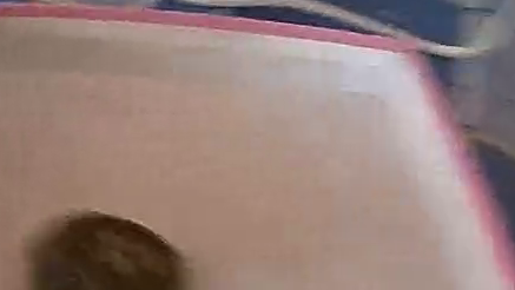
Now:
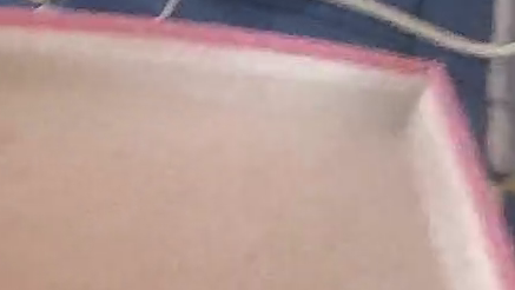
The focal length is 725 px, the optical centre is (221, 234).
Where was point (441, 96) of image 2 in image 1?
[416, 64]
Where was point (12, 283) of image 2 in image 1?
[108, 180]
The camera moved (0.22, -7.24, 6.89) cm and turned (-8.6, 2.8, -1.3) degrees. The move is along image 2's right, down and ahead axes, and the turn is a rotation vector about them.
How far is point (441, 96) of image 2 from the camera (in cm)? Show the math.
Match in image 1: (416, 64)
Lens distortion: too large to triangulate
Estimated depth ~ 22.2 cm
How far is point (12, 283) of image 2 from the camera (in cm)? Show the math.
Match in image 1: (108, 180)
Lens distortion: too large to triangulate
Estimated depth ~ 18.4 cm
